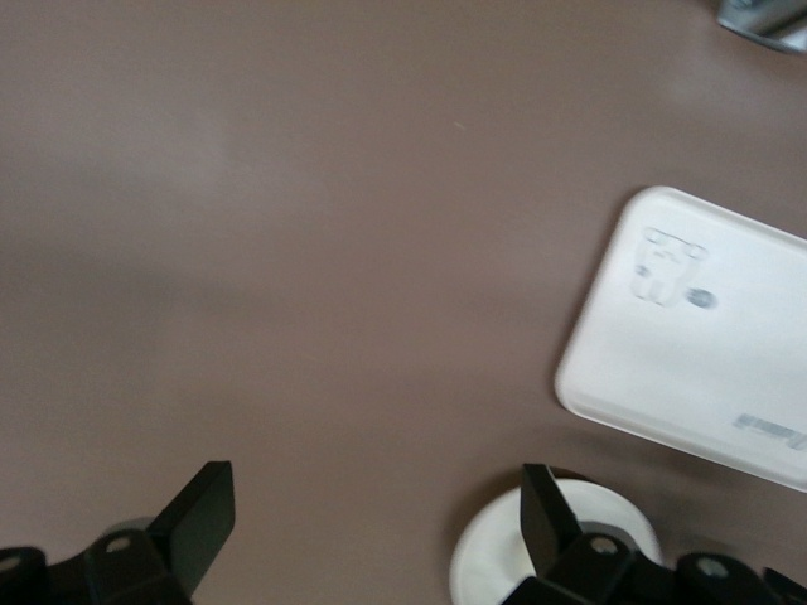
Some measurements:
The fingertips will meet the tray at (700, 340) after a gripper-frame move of 0.287 m to the right, 0.005 m up and 0.296 m forward.
